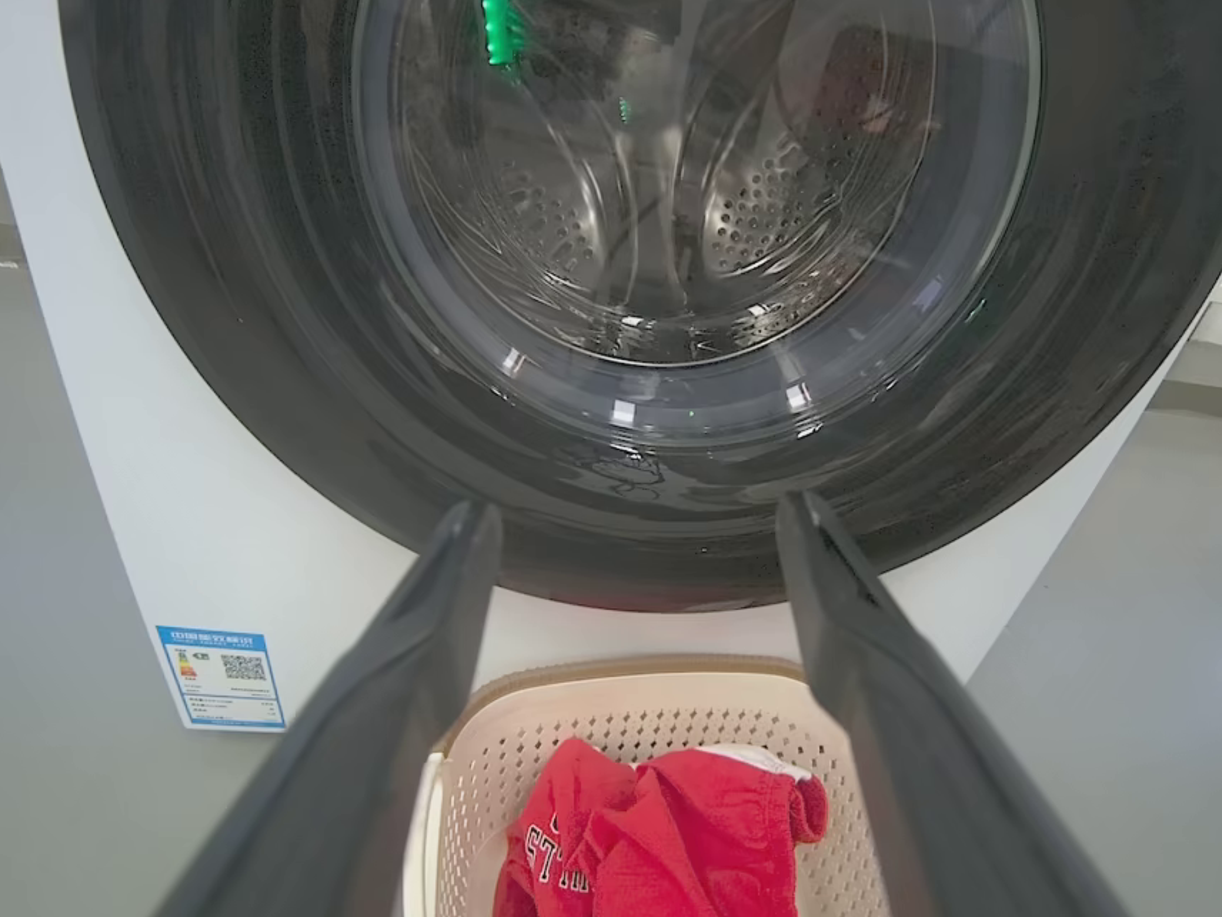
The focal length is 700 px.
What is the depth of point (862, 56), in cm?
29.8
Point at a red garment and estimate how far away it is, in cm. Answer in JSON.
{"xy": [657, 842], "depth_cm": 36.1}
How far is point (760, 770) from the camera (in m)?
0.401
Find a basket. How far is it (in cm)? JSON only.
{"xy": [651, 706], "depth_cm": 46.7}
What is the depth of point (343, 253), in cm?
29.4
